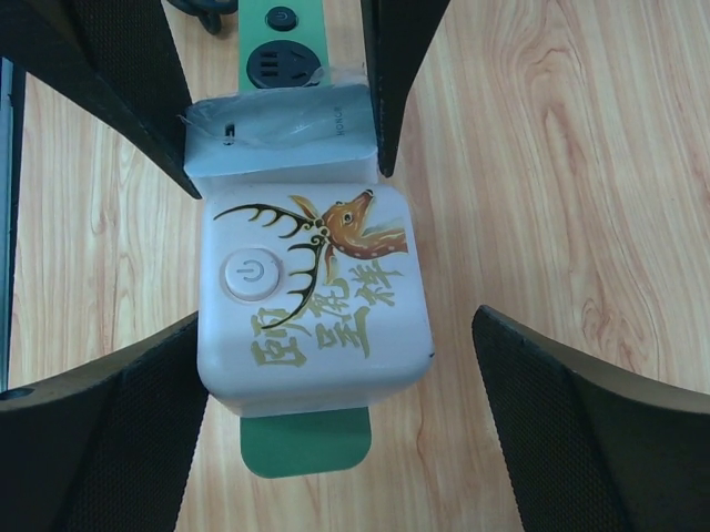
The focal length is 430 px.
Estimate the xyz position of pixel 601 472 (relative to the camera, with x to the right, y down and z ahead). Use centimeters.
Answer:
(4.6, 3.8, 7.7)

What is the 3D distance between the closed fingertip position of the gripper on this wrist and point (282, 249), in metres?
0.054

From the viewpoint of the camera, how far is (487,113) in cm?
27.8

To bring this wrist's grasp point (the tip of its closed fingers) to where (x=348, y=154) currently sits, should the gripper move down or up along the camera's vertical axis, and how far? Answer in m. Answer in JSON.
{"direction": "up", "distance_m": 0.050}

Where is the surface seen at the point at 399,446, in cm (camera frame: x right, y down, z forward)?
(2.8, 10.4, 24.4)

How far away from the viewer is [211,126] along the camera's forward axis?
12.1 cm

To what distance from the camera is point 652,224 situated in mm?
259

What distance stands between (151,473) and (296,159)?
3.37 inches

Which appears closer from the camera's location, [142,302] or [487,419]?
[487,419]

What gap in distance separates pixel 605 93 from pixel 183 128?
0.273 metres

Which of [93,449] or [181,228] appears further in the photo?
[181,228]

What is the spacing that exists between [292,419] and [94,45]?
0.111m

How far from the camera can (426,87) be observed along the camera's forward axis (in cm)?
28.4

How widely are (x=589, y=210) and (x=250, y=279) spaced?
24.0cm

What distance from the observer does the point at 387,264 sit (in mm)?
105

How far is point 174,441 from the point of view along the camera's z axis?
11.3 centimetres

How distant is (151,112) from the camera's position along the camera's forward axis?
0.103 metres

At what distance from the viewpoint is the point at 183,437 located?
11.9cm

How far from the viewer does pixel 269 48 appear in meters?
0.213

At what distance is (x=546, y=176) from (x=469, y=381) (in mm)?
136

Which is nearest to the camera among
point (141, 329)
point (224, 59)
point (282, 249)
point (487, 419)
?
point (282, 249)

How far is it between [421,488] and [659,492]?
198 millimetres

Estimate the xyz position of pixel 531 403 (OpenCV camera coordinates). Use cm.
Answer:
(4.5, 3.5, 10.6)

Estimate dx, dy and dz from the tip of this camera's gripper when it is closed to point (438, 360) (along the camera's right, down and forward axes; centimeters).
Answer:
(5.3, 3.6, 10.2)

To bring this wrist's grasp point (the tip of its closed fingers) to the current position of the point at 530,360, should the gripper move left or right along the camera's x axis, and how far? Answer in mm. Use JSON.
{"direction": "right", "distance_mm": 46}

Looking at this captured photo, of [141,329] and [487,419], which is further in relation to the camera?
[141,329]

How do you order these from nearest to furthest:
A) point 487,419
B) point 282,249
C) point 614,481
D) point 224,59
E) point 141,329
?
point 614,481 → point 282,249 → point 487,419 → point 141,329 → point 224,59
